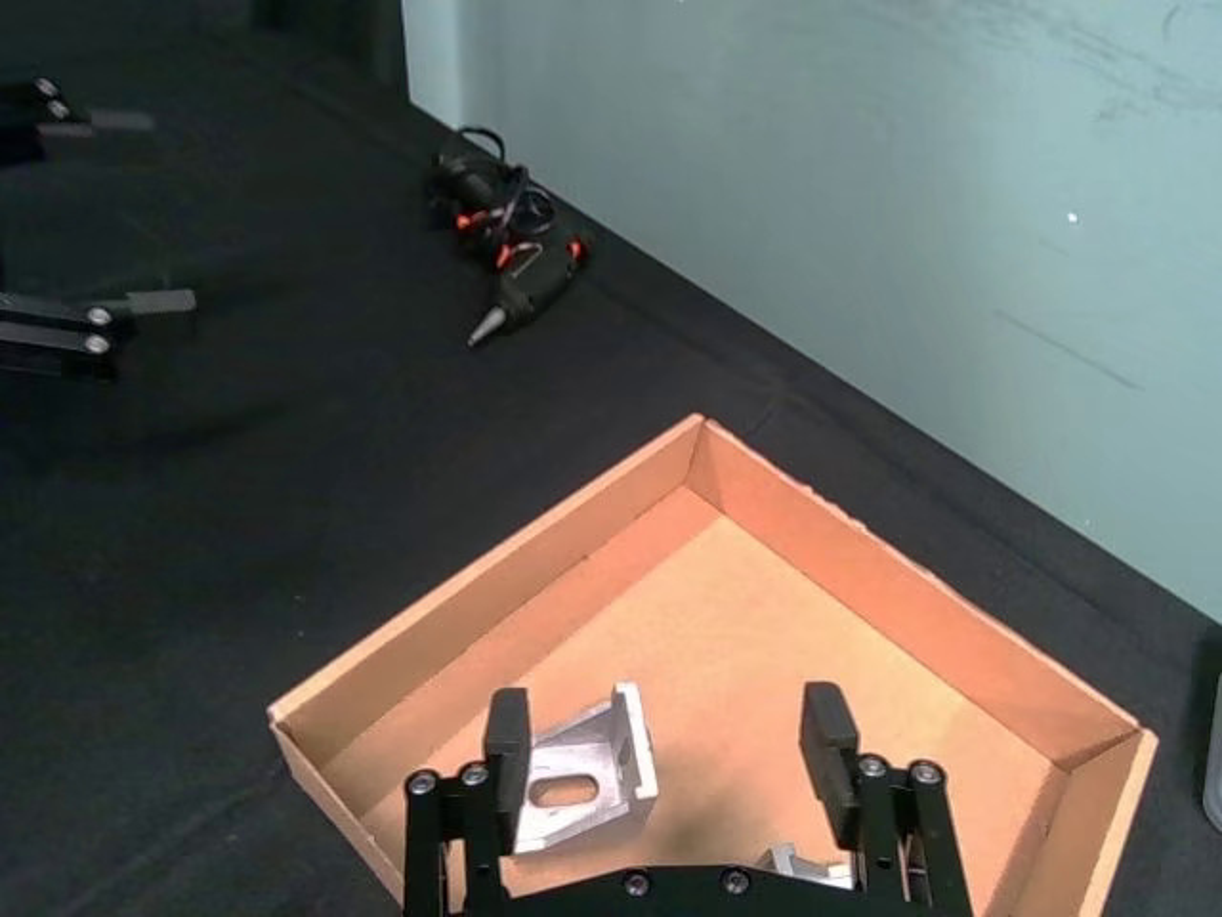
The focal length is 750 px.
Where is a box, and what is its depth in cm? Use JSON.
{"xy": [697, 577], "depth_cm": 31.0}
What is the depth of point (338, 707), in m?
0.224
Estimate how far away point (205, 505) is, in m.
0.296
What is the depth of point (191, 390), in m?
0.338
